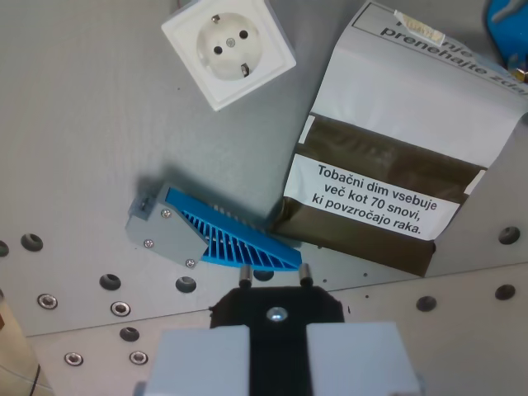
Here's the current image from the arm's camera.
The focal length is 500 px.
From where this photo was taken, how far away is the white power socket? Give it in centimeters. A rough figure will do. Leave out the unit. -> 32
